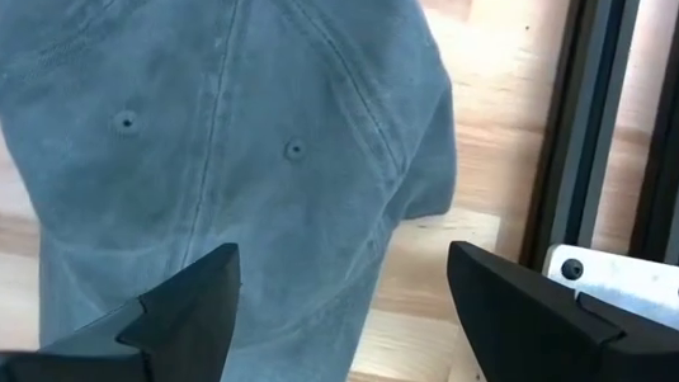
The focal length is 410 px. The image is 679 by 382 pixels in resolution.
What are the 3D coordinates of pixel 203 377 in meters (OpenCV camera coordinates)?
(-0.027, 0.036, 0.079)

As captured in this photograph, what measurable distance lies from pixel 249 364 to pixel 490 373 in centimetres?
13.1

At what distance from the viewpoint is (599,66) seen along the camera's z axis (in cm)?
20.8

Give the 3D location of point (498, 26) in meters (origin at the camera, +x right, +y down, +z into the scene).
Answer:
(0.082, -0.085, 0.219)

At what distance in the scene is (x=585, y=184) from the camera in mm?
206

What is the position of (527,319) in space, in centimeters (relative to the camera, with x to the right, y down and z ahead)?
(3.4, 2.3, 7.7)

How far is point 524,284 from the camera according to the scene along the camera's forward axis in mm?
82

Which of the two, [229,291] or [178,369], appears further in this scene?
[229,291]

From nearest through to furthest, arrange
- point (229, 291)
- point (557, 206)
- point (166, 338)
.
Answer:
point (166, 338), point (229, 291), point (557, 206)

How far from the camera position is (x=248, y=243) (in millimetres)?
179

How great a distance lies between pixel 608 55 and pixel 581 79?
2.0 cm

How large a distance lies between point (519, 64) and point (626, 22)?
0.050m

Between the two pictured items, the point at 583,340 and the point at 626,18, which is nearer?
the point at 583,340

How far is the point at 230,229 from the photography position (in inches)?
7.00

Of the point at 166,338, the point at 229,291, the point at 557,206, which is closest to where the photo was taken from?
the point at 166,338

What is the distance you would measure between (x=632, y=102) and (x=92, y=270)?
0.272 m

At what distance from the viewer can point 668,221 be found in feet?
0.684

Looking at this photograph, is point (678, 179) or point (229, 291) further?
point (678, 179)

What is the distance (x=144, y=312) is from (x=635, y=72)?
0.251 metres

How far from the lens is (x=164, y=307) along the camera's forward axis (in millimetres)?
68

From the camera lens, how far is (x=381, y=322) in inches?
8.35

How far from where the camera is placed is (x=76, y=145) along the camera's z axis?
16.2cm

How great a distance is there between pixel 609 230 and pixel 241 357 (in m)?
0.195
